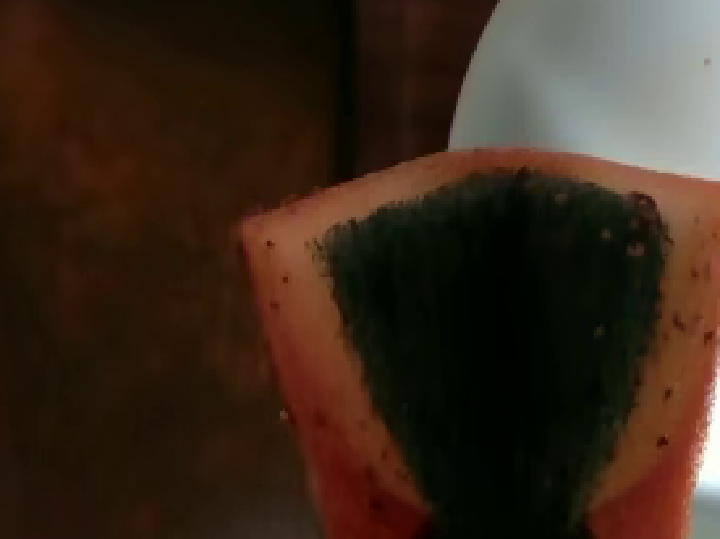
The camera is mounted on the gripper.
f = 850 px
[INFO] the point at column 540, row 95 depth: 210 millimetres
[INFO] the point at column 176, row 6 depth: 237 millimetres
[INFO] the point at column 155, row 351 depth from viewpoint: 241 millimetres
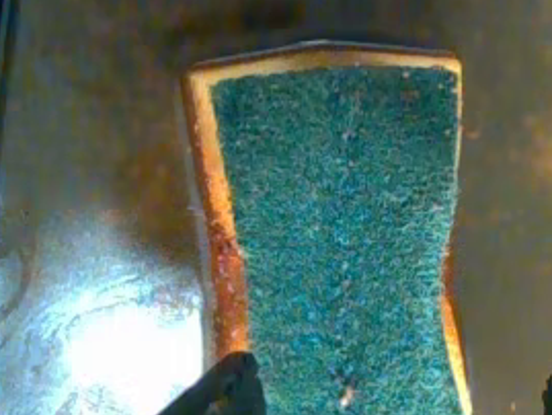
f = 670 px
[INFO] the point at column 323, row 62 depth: 120 millimetres
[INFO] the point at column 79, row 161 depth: 152 millimetres
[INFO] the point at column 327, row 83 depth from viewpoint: 120 millimetres
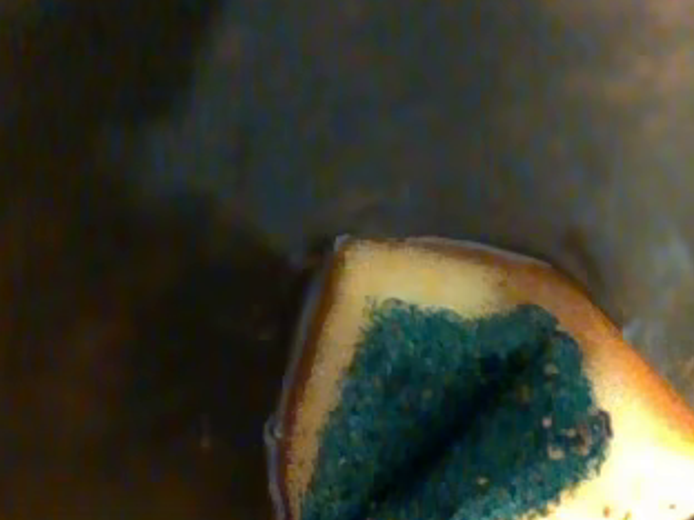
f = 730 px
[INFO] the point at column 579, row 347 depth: 82 millimetres
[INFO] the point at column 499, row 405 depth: 80 millimetres
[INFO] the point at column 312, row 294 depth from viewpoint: 89 millimetres
